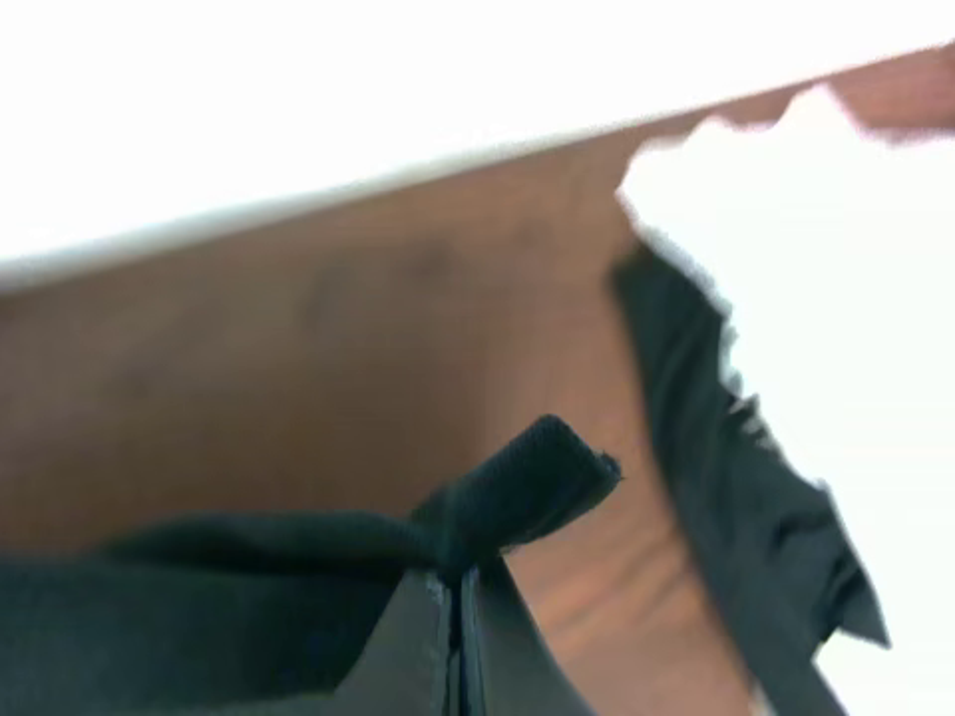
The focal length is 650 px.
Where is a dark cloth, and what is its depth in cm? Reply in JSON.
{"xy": [786, 579], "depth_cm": 36.0}
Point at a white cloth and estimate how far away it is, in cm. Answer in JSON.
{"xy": [906, 287], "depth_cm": 38.1}
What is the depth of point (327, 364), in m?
0.458
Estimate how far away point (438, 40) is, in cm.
37.6
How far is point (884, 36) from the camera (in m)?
0.485
